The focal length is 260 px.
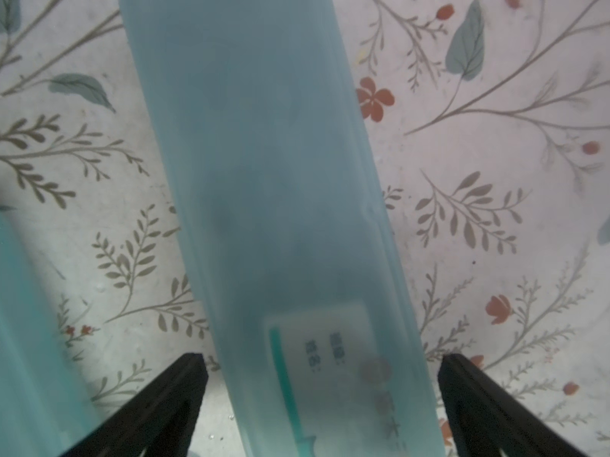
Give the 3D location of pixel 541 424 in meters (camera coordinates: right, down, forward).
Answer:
(0.060, 0.046, 0.061)

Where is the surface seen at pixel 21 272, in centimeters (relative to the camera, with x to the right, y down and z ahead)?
(-12.0, 1.7, 11.7)

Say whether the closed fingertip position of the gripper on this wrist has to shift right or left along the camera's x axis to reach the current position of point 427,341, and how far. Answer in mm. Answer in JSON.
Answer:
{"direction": "right", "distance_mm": 49}

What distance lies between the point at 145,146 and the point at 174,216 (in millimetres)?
31

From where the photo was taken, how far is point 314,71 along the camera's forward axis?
0.370 ft

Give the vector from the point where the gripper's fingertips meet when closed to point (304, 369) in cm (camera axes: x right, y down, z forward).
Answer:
(-0.7, 0.9, 2.0)

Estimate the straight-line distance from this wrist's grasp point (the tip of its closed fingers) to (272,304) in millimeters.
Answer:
34

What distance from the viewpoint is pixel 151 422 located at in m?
0.075

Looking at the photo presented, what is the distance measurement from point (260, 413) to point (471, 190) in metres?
0.133

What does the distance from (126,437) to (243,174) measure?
0.087m

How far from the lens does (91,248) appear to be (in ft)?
0.382

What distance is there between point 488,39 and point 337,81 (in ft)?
0.237

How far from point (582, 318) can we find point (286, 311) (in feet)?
0.458

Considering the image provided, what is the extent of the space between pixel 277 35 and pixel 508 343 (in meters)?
0.168

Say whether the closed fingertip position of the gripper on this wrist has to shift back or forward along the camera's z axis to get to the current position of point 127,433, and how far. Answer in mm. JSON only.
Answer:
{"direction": "back", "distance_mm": 29}

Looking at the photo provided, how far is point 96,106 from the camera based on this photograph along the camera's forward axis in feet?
0.378

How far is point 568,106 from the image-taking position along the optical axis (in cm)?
11.0

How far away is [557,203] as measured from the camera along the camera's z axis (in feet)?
0.366

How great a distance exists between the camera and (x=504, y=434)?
0.214 ft

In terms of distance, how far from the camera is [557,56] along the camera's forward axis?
0.361 feet

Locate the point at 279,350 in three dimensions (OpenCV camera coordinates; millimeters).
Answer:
(-11, 51, 116)

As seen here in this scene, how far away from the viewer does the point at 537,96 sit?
0.111 metres
